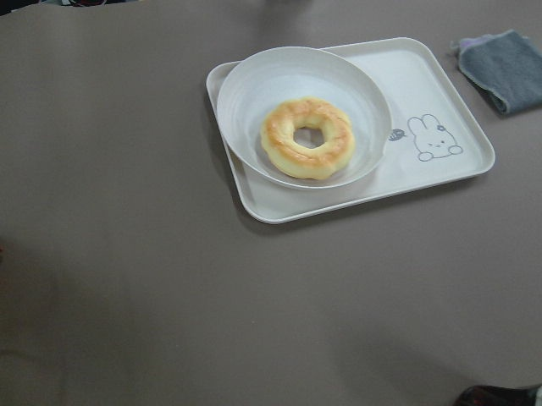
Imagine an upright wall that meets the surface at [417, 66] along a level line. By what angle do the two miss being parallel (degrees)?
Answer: 89°
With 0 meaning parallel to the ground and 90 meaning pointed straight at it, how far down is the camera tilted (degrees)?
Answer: 63°
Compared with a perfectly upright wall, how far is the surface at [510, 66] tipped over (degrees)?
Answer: 89°
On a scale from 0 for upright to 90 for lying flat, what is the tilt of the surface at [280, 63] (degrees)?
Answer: 47°
